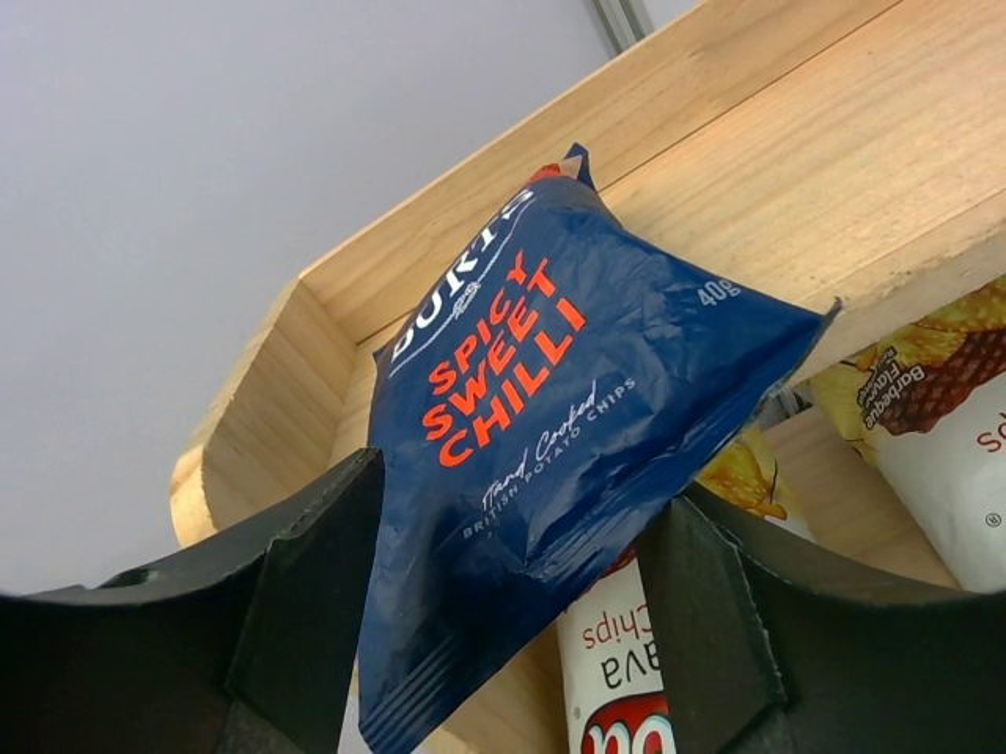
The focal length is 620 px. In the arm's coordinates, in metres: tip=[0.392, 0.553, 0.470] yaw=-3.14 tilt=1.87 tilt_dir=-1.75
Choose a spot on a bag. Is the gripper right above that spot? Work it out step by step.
Bag: at (550, 395)
Going straight down, the gripper lands at: (501, 463)
Gap right in the image: about 0.020 m
Gap up in the image: about -0.003 m
Image right, in the arm's axes = (cos(yaw), sin(yaw)) = (cos(-3.14), sin(-3.14)) = (-1.000, -0.002)
Image up, in the arm's axes = (-sin(yaw), cos(yaw)) = (0.002, -1.000)
Move = gap right * image right + gap up * image up = 0.020 * (-1.000, -0.002) + (-0.003) * (0.002, -1.000) = (-0.020, 0.003) m
New position = tip + move = (0.392, 0.553) + (-0.020, 0.003) = (0.372, 0.556) m
Length of the move = sqrt((-0.020)^2 + 0.003^2) = 0.02022 m
Lined up (within 0.02 m)? 0.02022 >= 0.02, so no
